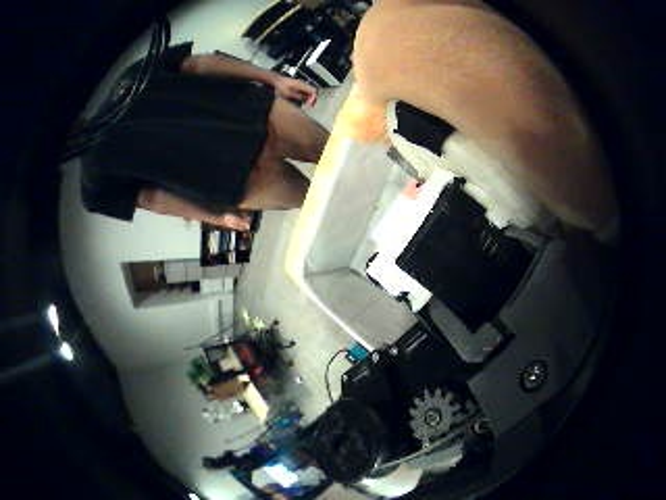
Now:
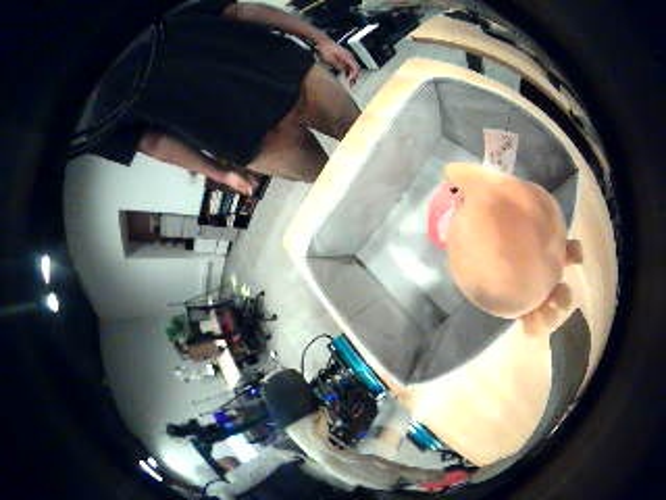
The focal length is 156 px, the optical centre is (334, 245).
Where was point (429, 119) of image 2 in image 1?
[385, 129]
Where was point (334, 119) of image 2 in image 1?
[306, 146]
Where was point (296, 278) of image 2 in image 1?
[305, 300]
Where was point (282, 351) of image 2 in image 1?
[306, 375]
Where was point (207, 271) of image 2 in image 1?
[217, 310]
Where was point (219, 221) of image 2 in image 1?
[221, 260]
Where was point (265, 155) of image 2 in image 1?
[253, 192]
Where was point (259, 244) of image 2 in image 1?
[263, 275]
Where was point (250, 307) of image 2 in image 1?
[267, 337]
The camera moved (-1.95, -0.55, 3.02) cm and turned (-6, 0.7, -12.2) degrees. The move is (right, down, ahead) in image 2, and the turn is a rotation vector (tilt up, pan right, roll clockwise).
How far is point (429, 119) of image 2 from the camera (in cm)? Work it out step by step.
Match in image 1: (385, 129)
Lens distortion: too large to triangulate
Estimated depth ≈ 17.7 cm
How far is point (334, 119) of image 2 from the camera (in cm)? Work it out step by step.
Match in image 1: (306, 146)
Lens distortion: too large to triangulate
Estimated depth ≈ 38.4 cm
